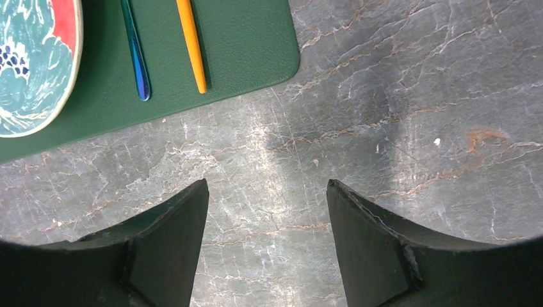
**Question:** How far from the camera would you say the point at (342, 137) is?
**Answer:** It's 0.177 m away.

**Question:** Determine the additional camera distance of the point at (237, 130) over the point at (454, 155).
**Answer:** Estimated 0.038 m.

**Question:** depth of the point at (475, 201)
**Answer:** It's roughly 0.163 m from the lens.

**Question:** how far away is the point at (320, 89) from the camera in this shot
**Answer:** Around 0.173 m.

